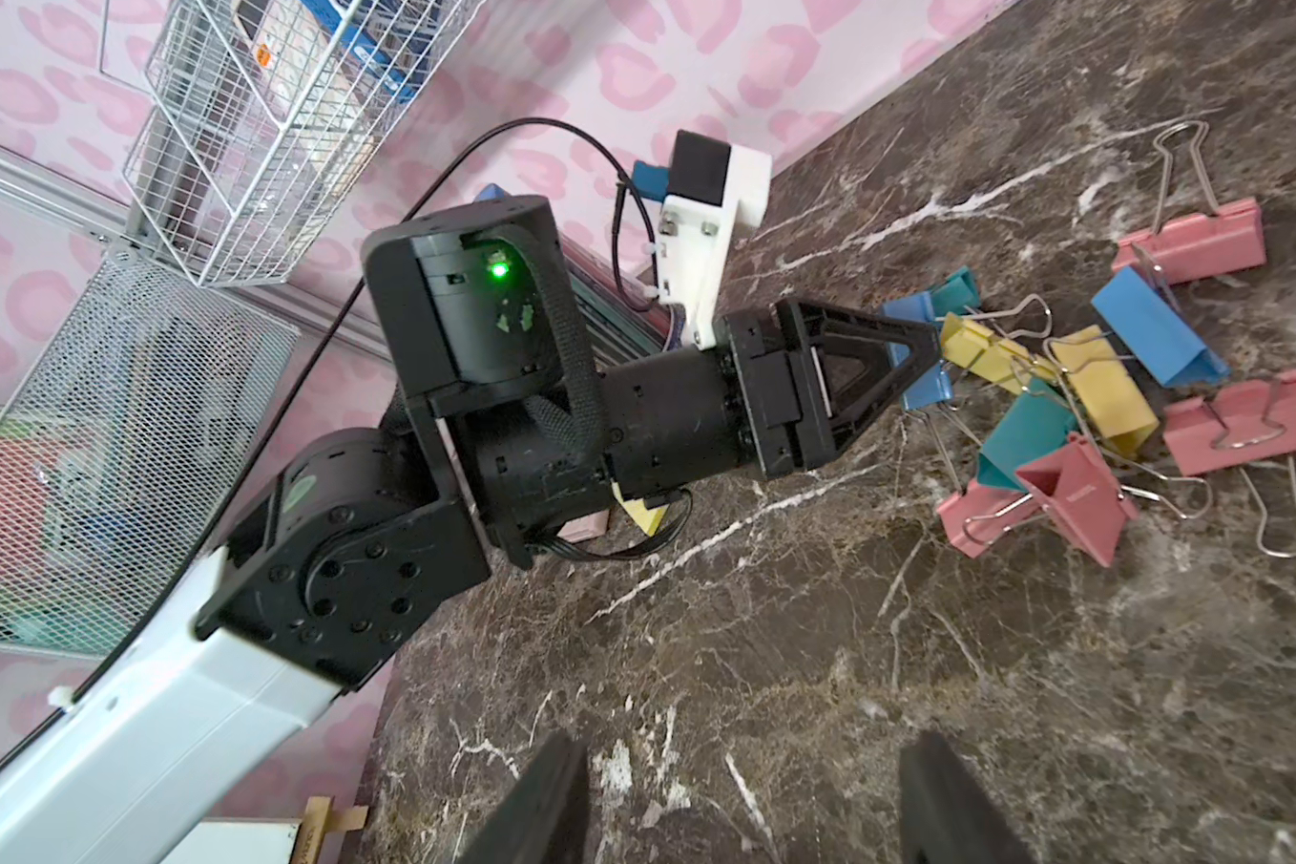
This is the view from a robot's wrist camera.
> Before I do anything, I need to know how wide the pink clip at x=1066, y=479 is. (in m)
0.027m
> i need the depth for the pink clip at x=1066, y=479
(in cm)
23.6cm
